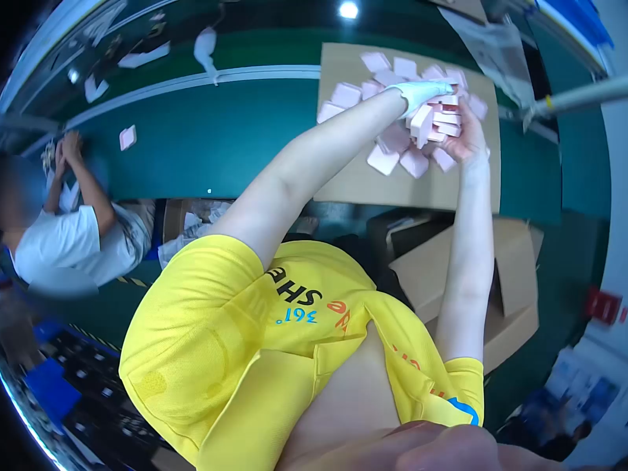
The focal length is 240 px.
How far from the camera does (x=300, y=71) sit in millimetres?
490

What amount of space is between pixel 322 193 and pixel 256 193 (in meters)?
0.294

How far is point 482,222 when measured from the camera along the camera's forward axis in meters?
0.294

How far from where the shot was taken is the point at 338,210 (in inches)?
50.42

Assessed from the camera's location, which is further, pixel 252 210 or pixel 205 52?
pixel 205 52

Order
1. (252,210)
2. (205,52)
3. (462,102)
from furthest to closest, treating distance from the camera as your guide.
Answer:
1. (205,52)
2. (462,102)
3. (252,210)

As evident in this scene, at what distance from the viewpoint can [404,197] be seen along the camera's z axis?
526 mm

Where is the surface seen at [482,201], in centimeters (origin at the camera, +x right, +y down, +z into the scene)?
(25.3, -5.2, 29.8)

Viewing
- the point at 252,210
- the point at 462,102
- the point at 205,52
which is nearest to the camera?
the point at 252,210

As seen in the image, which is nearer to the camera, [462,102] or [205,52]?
[462,102]

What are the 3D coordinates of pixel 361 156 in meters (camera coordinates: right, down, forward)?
(0.101, -0.173, 0.503)

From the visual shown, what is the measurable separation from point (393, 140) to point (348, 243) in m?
0.486

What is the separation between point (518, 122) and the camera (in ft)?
1.545

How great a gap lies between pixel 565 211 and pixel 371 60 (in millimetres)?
861

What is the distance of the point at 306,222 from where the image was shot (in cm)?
126.2

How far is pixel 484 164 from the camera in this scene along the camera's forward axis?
29.8 cm

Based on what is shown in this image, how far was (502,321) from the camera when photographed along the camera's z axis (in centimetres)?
67.9

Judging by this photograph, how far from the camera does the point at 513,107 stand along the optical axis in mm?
482

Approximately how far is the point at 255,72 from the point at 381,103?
1.283 feet

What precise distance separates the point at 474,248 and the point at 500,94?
0.607m

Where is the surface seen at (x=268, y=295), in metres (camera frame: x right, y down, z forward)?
(-0.040, 0.051, 0.202)

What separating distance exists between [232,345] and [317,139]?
0.752ft
